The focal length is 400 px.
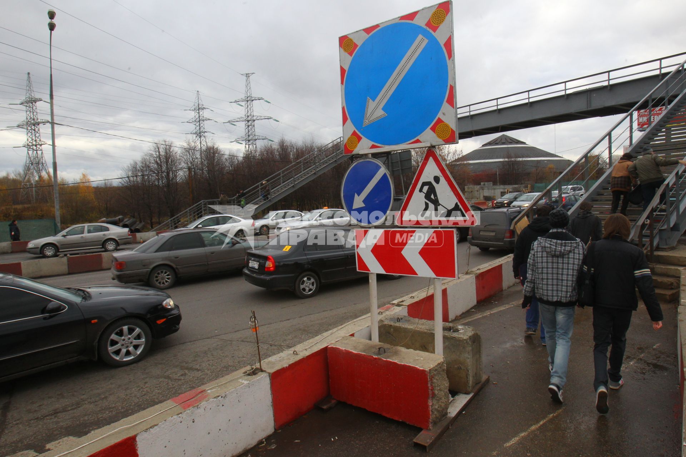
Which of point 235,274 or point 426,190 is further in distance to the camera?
point 235,274

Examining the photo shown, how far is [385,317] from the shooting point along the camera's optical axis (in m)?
4.79

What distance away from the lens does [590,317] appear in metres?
6.20

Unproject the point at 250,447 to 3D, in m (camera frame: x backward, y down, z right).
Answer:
(-3.22, 1.75, -0.74)

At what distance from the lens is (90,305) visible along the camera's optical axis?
519 cm

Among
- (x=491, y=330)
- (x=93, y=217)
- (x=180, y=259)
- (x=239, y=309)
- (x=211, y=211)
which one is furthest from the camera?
(x=93, y=217)

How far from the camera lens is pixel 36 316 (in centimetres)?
474

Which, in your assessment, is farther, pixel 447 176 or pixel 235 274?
pixel 235 274

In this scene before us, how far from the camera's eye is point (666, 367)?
4.43 m

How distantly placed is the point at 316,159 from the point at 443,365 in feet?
111

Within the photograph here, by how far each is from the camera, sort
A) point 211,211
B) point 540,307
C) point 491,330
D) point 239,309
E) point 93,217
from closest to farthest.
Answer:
point 540,307 → point 491,330 → point 239,309 → point 211,211 → point 93,217

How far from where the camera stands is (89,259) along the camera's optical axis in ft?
48.8

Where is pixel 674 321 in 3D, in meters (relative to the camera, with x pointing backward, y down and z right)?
(-5.82, 1.35, 4.79)

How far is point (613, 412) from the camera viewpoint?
358 cm

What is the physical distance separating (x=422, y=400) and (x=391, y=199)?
177 centimetres

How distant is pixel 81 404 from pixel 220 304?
4.27m

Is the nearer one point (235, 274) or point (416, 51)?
point (416, 51)

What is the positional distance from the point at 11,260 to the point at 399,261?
21.5 metres

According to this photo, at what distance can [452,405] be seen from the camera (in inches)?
147

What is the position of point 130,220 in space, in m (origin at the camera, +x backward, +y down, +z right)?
(-28.66, -0.60, -15.13)

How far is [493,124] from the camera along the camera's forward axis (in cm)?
2725

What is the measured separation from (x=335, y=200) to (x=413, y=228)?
43954mm

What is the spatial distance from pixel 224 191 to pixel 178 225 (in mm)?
10454
